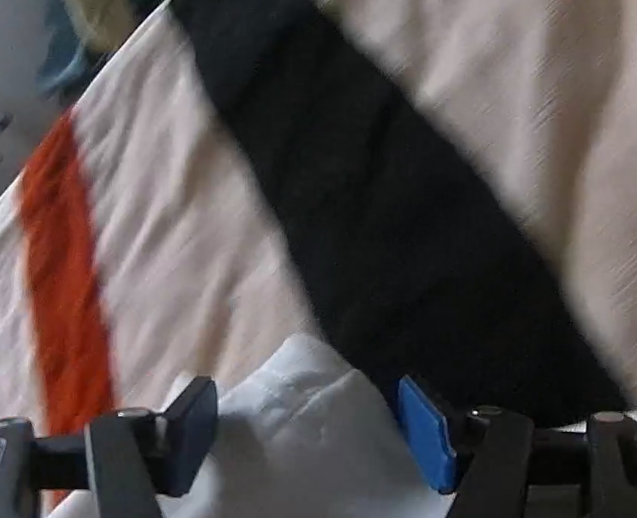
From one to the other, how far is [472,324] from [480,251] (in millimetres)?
24

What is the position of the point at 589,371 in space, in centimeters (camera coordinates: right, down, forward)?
(7.4, 3.0, 13.9)

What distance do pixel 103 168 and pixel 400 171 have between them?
240 mm

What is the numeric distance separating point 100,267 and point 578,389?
267 mm

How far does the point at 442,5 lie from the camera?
0.236m

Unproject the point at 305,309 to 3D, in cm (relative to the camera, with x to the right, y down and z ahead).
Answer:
(-0.5, 1.8, 20.6)

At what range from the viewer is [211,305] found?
24.0cm

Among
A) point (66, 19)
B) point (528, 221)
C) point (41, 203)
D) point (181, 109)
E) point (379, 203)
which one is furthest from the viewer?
point (66, 19)

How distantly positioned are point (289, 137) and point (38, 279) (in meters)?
0.227

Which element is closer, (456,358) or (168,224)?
(456,358)

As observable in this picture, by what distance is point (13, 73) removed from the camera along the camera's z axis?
4.698 ft

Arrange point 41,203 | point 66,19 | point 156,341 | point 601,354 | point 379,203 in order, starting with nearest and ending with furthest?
point 601,354 → point 379,203 → point 156,341 → point 41,203 → point 66,19

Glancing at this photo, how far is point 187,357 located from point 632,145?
19.2cm

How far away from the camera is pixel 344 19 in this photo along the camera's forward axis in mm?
268

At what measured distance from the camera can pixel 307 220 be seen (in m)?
0.224

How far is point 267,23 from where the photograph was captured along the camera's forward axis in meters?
0.305

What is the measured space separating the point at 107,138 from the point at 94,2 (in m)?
0.886

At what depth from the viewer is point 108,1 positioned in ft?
3.462

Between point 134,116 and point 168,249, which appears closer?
point 168,249

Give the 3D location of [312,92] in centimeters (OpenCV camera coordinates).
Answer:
(-0.3, -7.8, 25.8)

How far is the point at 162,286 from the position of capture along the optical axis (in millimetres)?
267

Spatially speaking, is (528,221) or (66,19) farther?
(66,19)

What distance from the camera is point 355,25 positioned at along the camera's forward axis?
261mm
